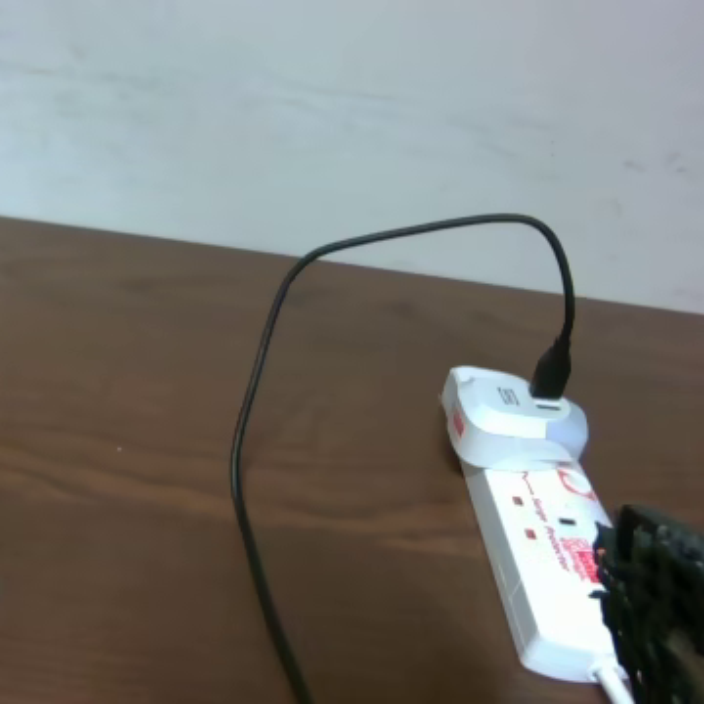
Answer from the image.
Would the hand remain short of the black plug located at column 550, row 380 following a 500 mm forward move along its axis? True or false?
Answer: false
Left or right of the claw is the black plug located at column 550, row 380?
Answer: right
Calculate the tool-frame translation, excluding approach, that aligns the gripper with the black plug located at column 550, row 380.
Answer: 151 mm right; 87 mm down
